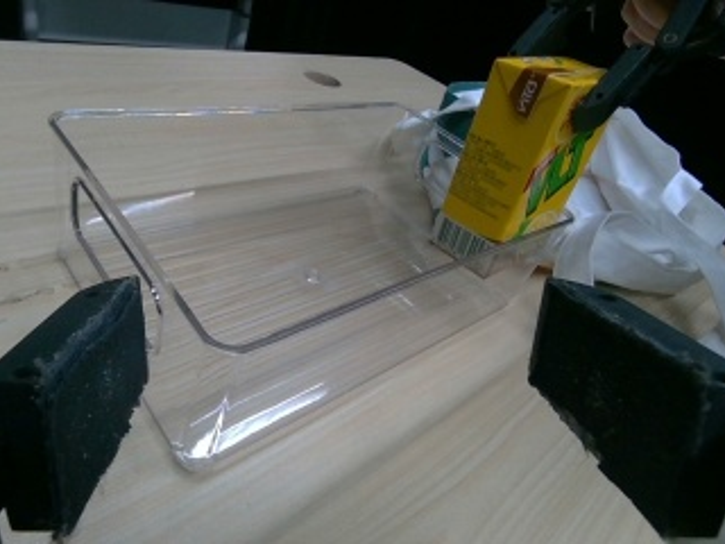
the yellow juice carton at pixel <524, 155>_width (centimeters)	6.1
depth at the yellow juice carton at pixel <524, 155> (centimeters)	23.7
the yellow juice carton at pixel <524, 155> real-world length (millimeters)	95
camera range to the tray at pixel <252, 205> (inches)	14.1
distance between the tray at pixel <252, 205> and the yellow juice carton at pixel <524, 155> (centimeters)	18.7
